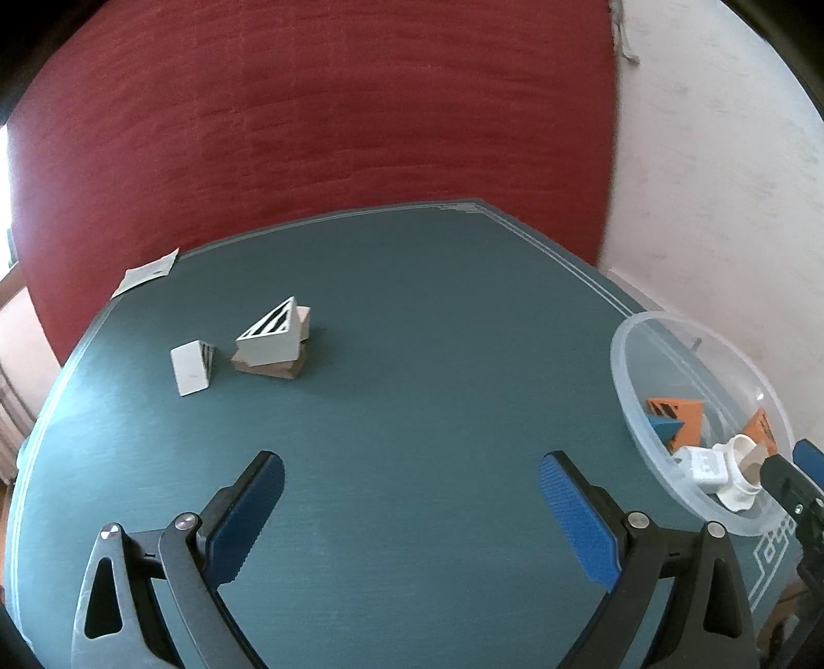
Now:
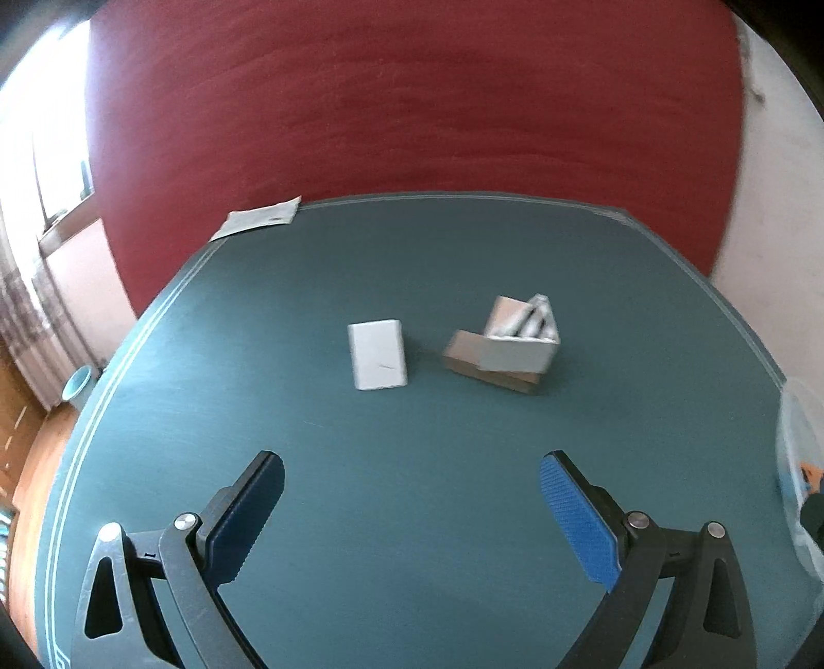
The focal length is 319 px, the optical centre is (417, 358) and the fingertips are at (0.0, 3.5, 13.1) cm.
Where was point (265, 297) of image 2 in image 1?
[139, 341]
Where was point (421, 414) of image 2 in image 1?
[216, 409]
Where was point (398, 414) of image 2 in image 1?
[202, 412]
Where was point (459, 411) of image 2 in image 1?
[244, 404]
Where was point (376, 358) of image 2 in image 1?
[188, 371]
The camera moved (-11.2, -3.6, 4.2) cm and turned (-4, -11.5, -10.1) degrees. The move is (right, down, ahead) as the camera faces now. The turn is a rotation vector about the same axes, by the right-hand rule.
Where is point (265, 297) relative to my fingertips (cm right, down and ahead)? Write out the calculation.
Match in image 1: (139, 341)
Lens distortion: too large to triangulate
Estimated depth: about 29.6 cm
Right of the camera: about -15.5 cm
Down from the camera: about -6.3 cm
Offset = (right, down, depth) - fingertips = (-15.5, -6.3, 29.6) - (0.0, 3.5, 13.1) = (-15.5, -9.8, 16.5) cm
Is that point where the fingertips would close? no
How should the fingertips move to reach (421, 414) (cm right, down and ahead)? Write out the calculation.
Match in image 1: (216, 409)
Lens distortion: too large to triangulate
Estimated depth: about 20.1 cm
Right of the camera = (x - centre x) * depth / focal length = (421 - 417) * 20.1 / 319 = 0.3 cm
Down from the camera = (y - centre y) * depth / focal length = (414 - 358) * 20.1 / 319 = 3.5 cm
Offset = (right, down, depth) - fingertips = (0.3, 3.5, 20.1) - (0.0, 3.5, 13.1) = (0.3, 0.0, 7.0) cm
Is that point where the fingertips would close? no
